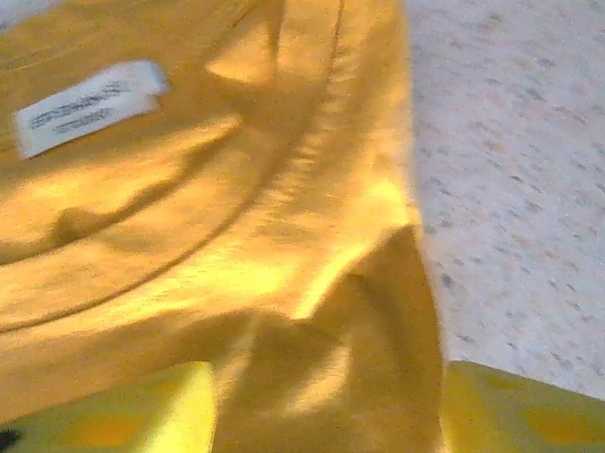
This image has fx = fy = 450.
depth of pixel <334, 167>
16.3 centimeters
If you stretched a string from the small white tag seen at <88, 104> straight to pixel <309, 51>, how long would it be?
8.8 centimeters
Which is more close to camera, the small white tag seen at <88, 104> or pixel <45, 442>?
Pixel <45, 442>
